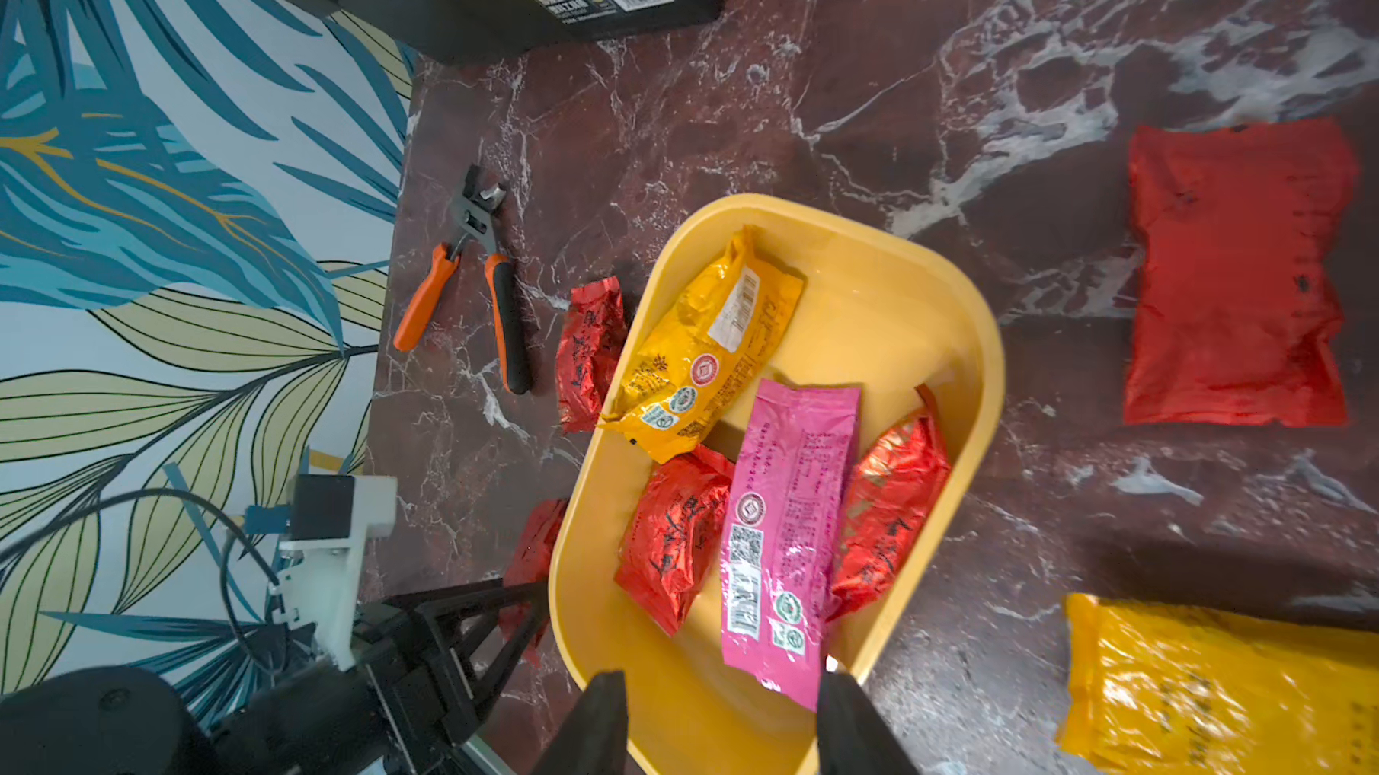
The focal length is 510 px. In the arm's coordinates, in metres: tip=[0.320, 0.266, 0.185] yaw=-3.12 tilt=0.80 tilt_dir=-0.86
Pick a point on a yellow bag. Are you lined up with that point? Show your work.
Yellow bag: pixel (1297, 728)
Going straight down, the gripper lands at: (885, 588)
Offset right in the picture ≈ 0.107 m
Offset up in the picture ≈ -0.029 m
Picture right, in the arm's axes = (cos(yaw), sin(yaw)) = (cos(-3.12), sin(-3.12)) = (-1.000, -0.022)
Picture up, in the arm's axes = (-sin(yaw), cos(yaw)) = (0.022, -1.000)
Move = offset right × picture right + offset up × picture up = 0.107 × (-1.000, -0.022) + (-0.029) × (0.022, -1.000) = (-0.108, 0.027) m
New position = tip + move = (0.320, 0.266) + (-0.108, 0.027) = (0.212, 0.293) m
Length of the move = √((-0.108)² + 0.027²) = 0.111 m
Lined up (within 0.02 m)? 0.111 ≥ 0.02, so no
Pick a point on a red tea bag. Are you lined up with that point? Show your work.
Red tea bag: pixel (591, 341)
Going straight down, the gripper lands at: (885, 588)
Offset right in the picture ≈ -0.184 m
Offset up in the picture ≈ 0.113 m
Picture right, in the arm's axes = (cos(yaw), sin(yaw)) = (cos(-3.12), sin(-3.12)) = (-1.000, -0.022)
Picture up, in the arm's axes = (-sin(yaw), cos(yaw)) = (0.022, -1.000)
Move = offset right × picture right + offset up × picture up = -0.184 × (-1.000, -0.022) + 0.113 × (0.022, -1.000) = (0.186, -0.109) m
New position = tip + move = (0.320, 0.266) + (0.186, -0.109) = (0.506, 0.157) m
Length of the move = √(0.186² + (-0.109)²) = 0.216 m
Lined up (within 0.02 m)? 0.216 ≥ 0.02, so no
